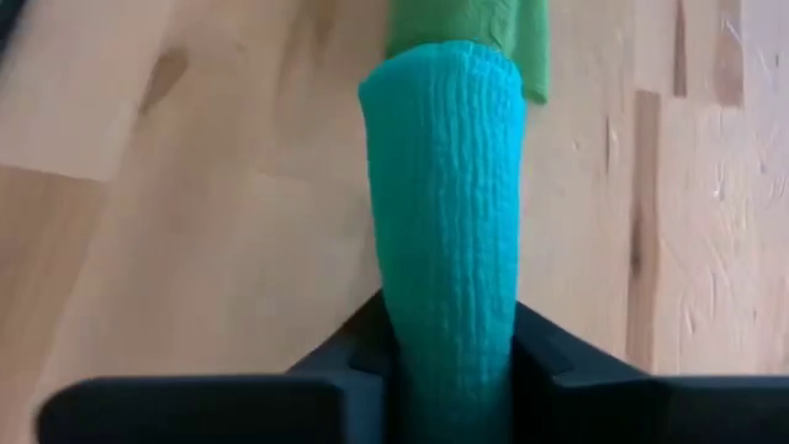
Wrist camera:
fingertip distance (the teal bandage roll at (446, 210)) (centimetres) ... 4.6
